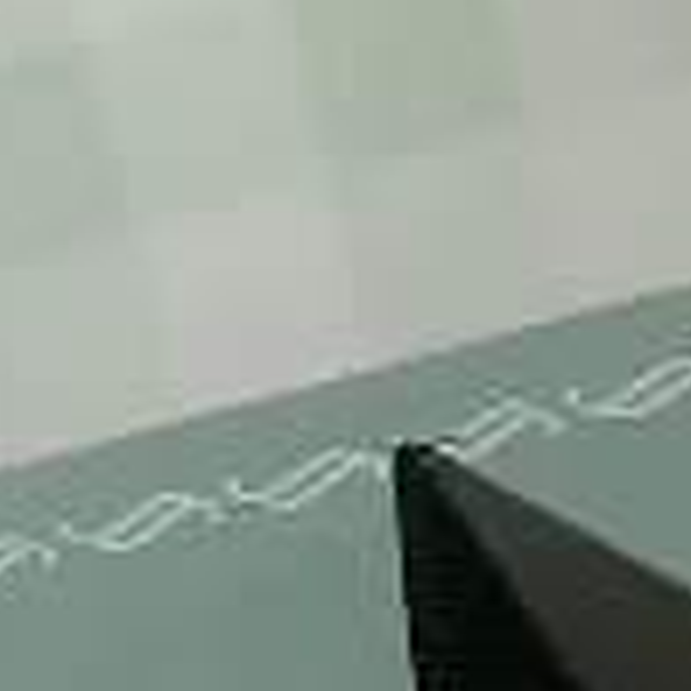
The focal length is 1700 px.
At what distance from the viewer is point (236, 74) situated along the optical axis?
0.32m

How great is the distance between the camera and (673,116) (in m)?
0.33

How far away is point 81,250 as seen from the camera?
32.9cm

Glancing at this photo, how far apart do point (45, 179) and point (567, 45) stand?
10.3 centimetres

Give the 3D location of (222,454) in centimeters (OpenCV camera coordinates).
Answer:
(-2.5, 2.2, 34.0)

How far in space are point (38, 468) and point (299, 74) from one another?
94 millimetres

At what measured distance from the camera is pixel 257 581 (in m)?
0.35

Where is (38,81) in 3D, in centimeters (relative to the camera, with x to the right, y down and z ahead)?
(-5.9, -5.1, 32.1)

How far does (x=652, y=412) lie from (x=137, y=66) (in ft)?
0.40

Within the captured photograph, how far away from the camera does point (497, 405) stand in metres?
0.34

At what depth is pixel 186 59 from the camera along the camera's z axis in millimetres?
323

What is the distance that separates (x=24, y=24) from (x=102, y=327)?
0.06m

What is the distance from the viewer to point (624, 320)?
341 mm

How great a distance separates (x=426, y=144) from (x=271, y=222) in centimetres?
3.3

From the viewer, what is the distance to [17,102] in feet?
1.05

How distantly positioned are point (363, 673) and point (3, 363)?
0.317 ft

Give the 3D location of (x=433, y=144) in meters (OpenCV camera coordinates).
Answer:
(0.017, -0.039, 0.330)

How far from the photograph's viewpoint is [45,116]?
0.32 meters
